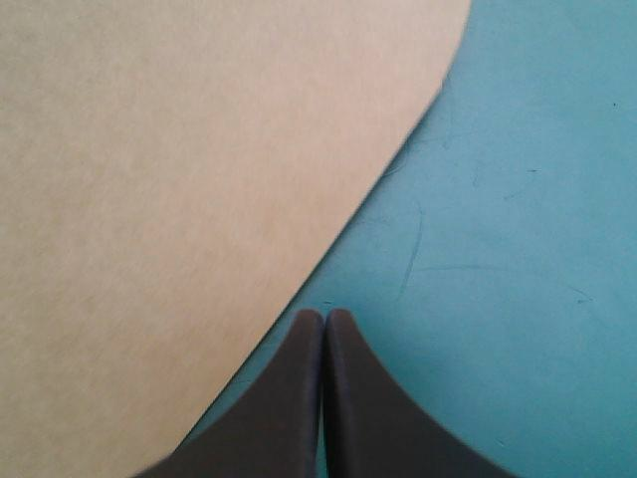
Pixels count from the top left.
Tell me the distance from the viewpoint to the surface at (567, 345). 22.5 centimeters
Give me the direct distance from the surface at (277, 395) to the surface at (453, 266). 16.9 centimeters
What is the distance between the camera and the surface at (277, 395)? 8.1 centimeters
From the viewpoint of this shot, is the surface at (196, 79) under 44 centimeters away? Reply YES or NO. YES
Estimate the distance between the camera and the surface at (444, 64). 25.0 centimeters
Can you estimate how far the surface at (196, 79) is from the surface at (567, 345)? 22.0 centimeters
